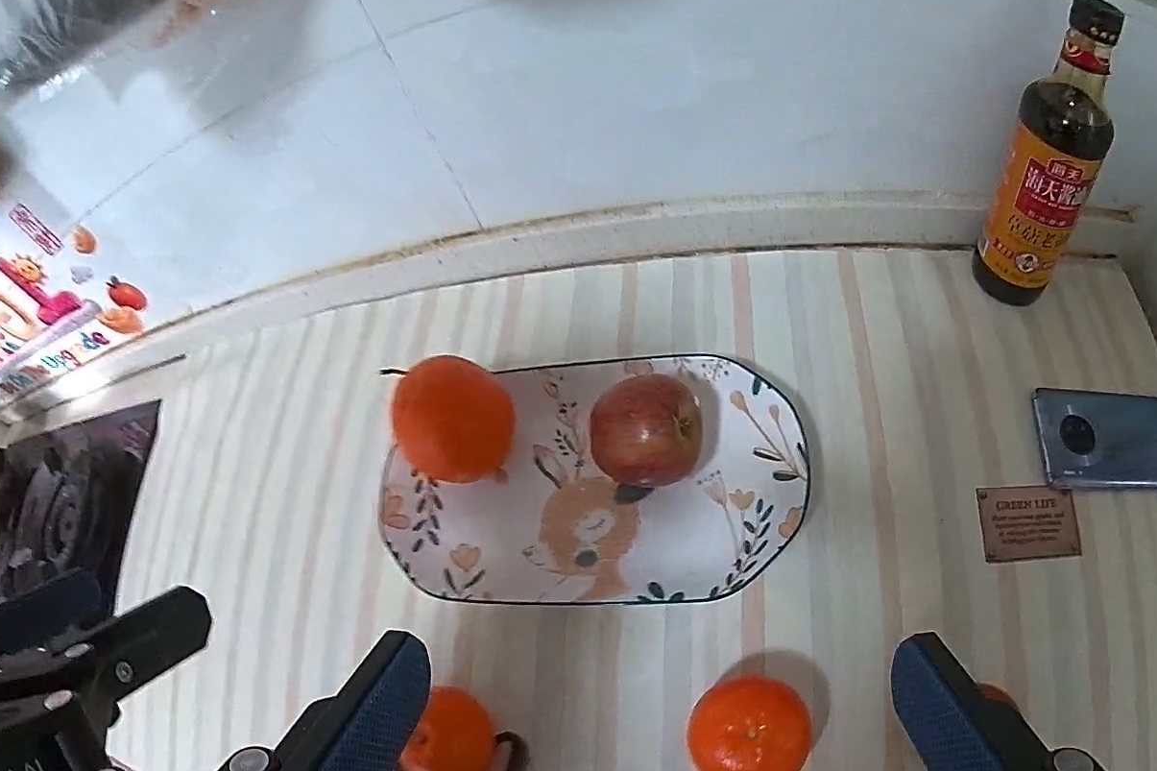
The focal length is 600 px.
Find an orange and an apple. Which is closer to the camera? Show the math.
Orange: at (750, 727), depth ≈ 27.0 cm
Apple: at (643, 423), depth ≈ 32.4 cm
Comparison: 27.0 < 32.4
Answer: orange
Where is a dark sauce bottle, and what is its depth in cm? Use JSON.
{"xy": [1065, 129], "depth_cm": 24.5}
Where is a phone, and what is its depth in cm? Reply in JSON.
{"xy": [1096, 437], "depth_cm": 33.4}
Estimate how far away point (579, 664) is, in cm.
34.2
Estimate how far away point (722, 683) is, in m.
0.30
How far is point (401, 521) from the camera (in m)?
0.37
